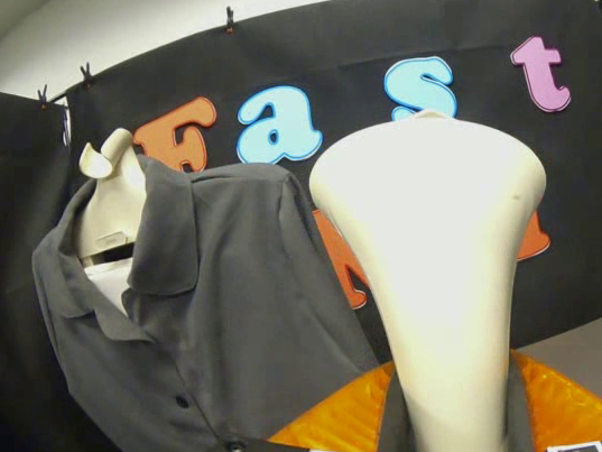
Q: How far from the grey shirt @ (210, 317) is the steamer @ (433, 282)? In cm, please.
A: 29.2 cm
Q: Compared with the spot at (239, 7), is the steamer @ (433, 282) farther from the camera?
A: no
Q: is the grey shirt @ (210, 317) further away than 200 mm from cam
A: yes
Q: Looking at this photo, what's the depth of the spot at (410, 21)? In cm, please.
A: 93.2 cm
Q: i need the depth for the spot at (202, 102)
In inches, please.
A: 41.1 in
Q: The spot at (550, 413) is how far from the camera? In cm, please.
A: 7.5 cm
